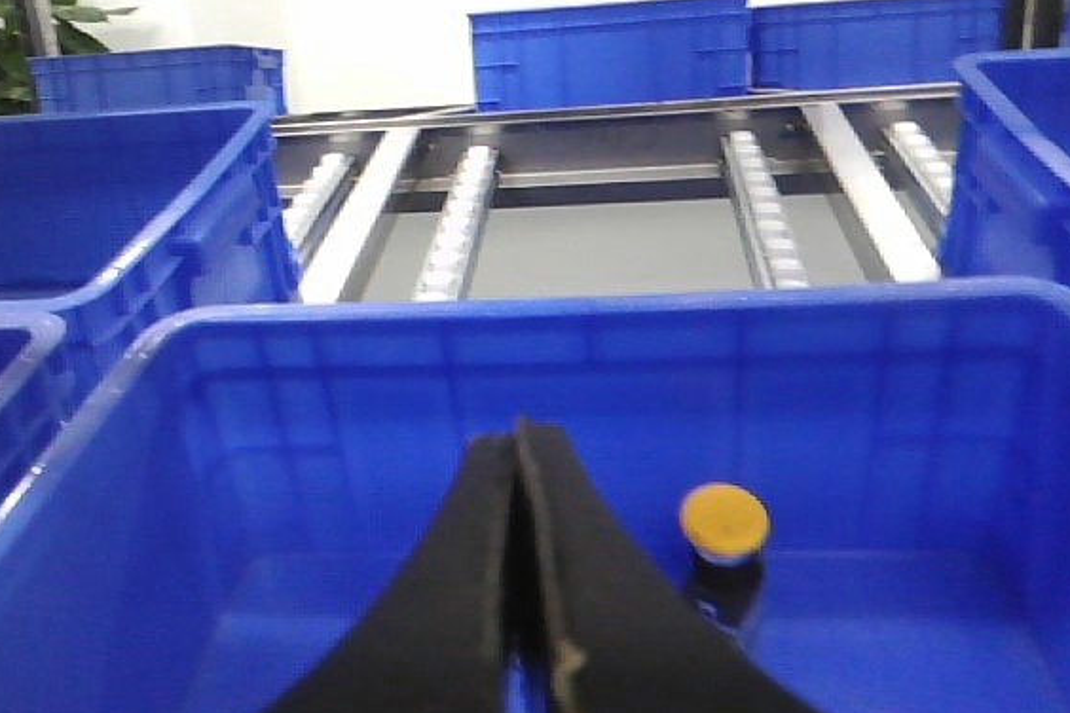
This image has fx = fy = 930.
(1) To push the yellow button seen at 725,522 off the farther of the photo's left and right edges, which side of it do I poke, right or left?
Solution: right
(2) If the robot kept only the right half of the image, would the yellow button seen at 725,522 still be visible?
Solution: yes
